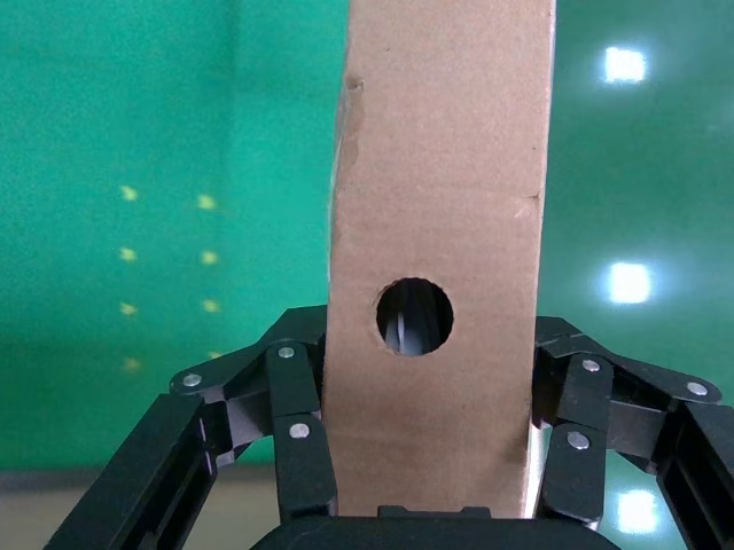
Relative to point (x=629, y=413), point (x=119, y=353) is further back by 36.1 centimeters.
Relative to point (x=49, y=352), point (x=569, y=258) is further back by 11.0 centimeters.
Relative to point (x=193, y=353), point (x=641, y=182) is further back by 11.5 centimeters.
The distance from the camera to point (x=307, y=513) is 7.6 centimeters.
